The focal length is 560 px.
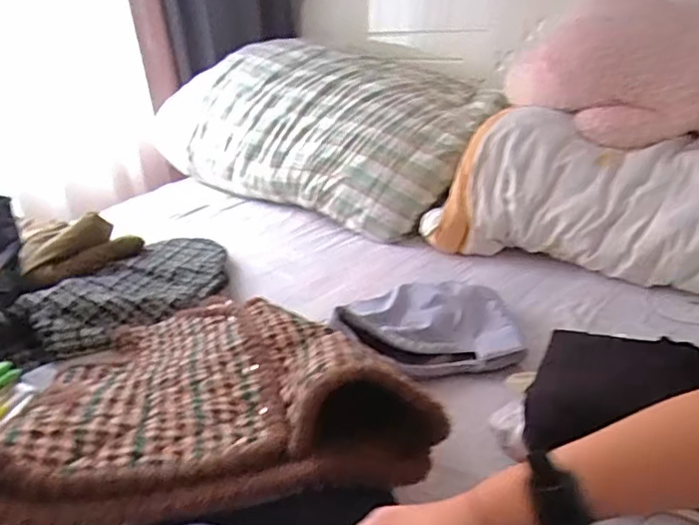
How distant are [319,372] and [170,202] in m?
1.302

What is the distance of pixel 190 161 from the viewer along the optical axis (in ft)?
5.870

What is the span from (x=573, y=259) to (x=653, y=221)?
16.6 centimetres

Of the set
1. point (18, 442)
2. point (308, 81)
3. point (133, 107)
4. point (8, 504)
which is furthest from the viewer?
point (133, 107)

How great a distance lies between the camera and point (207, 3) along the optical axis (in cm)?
215.6

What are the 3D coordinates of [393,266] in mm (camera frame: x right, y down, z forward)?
(98, 10, 1264)

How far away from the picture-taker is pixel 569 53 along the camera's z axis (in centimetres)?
122.7

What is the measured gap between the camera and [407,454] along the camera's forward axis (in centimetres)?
60.0

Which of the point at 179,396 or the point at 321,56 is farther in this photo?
the point at 321,56

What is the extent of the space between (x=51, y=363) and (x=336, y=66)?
3.808ft

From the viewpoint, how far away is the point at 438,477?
2.362ft

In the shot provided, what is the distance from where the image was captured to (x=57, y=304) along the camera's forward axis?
103.1cm

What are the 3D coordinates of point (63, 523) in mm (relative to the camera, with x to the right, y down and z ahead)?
(-252, 230, 497)

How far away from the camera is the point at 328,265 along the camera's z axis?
1298 mm

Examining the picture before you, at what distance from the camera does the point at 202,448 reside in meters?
0.571

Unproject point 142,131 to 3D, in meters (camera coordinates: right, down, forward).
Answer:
(-0.759, -0.480, 2.063)

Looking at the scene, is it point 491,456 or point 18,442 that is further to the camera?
point 491,456

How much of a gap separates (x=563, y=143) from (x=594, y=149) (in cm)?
6.4

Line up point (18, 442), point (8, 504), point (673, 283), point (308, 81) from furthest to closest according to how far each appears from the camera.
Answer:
point (308, 81)
point (673, 283)
point (18, 442)
point (8, 504)

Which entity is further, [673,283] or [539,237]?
[539,237]

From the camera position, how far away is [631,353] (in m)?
0.707

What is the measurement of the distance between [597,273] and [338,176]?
62.4 cm

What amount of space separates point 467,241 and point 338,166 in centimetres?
38.7
